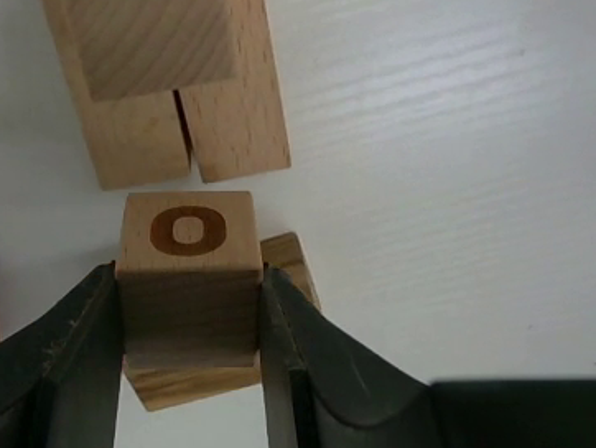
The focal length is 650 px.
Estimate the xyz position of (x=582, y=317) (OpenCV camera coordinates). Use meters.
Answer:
(0.098, 0.032, 0.238)

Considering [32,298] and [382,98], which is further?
[32,298]

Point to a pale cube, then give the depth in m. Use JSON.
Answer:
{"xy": [190, 254], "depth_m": 0.136}

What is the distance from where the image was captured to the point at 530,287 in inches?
8.92

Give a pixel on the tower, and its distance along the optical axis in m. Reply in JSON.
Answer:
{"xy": [150, 17], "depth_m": 0.116}

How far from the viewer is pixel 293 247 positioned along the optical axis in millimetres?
195

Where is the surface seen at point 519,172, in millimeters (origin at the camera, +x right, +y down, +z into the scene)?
(65, -16, 200)

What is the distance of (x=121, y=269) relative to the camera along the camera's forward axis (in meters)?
0.131

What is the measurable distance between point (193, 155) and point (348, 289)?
0.232 ft

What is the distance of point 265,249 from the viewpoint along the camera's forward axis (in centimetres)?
19.7

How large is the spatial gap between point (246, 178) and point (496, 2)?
0.265ft

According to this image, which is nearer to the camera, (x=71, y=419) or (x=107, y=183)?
(x=71, y=419)

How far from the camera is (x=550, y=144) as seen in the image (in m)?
0.195

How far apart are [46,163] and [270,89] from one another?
6.8 centimetres

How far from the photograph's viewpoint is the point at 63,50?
0.146 metres

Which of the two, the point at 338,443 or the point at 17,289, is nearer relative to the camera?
the point at 338,443

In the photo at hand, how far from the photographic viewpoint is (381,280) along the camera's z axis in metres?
0.216

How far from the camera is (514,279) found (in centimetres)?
22.4

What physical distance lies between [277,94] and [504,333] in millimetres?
130
